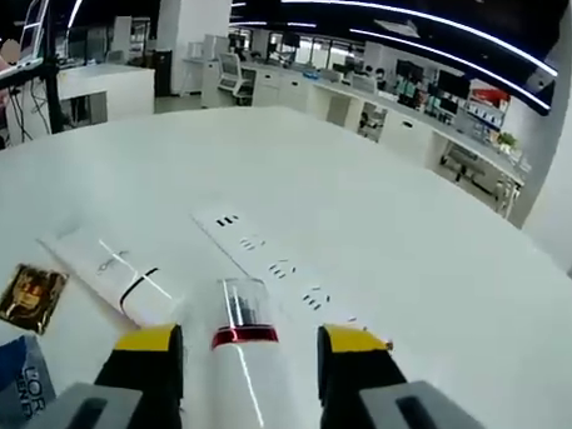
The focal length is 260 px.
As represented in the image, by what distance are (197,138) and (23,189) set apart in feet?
1.114

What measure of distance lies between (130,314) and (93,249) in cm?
8.8

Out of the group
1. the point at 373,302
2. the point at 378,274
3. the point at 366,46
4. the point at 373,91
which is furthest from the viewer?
the point at 366,46

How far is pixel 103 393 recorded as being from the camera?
48 mm

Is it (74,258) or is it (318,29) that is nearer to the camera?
(74,258)

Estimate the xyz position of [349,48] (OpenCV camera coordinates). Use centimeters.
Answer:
(124.3, -294.4, 395.1)

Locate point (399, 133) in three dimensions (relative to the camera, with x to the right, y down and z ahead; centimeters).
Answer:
(90.6, -62.4, 186.2)

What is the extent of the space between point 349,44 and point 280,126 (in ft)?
14.646

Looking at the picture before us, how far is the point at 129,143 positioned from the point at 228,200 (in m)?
0.263

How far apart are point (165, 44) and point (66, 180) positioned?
481.9 centimetres

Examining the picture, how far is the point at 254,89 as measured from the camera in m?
2.727

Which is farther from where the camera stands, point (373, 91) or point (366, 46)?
point (366, 46)

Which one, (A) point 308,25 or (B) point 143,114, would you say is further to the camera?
(A) point 308,25

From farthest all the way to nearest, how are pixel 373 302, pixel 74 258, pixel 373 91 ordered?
pixel 373 91 > pixel 373 302 > pixel 74 258

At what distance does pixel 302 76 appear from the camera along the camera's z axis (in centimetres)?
238.1

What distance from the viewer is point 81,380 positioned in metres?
0.107

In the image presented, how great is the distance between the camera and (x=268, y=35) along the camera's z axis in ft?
13.273

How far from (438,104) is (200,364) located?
428.0 centimetres

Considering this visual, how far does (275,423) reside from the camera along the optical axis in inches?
3.91

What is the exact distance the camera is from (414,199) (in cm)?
45.3

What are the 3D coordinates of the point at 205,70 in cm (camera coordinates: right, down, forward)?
(-109.0, -208.9, 326.6)

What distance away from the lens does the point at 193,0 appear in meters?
3.111

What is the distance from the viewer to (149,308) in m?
0.145
